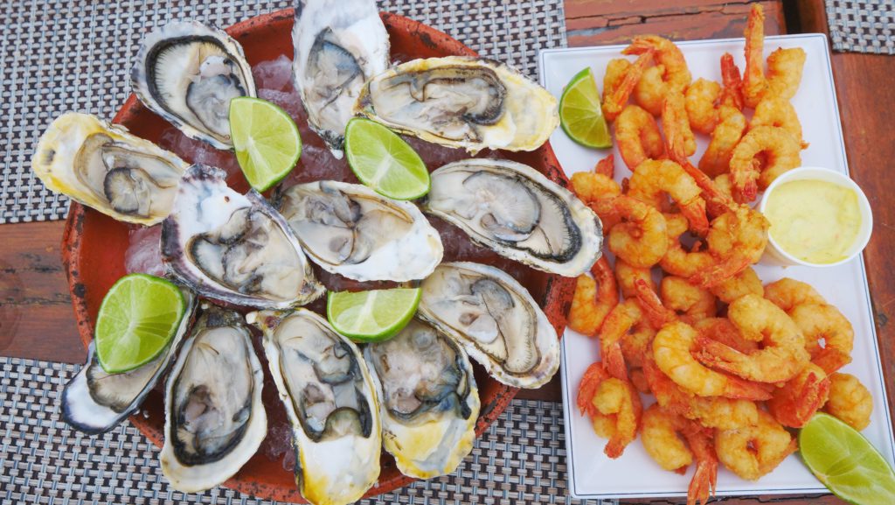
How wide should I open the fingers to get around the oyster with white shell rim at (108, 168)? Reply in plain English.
I'd put it at 3.9 cm.

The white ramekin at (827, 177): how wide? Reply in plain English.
About 6.0 cm.

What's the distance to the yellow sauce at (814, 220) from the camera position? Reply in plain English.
Maybe 42.4 cm.

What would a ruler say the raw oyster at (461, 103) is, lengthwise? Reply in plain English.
I'd say 9.5 cm.

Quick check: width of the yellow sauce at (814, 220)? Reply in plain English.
It measures about 4.8 cm.

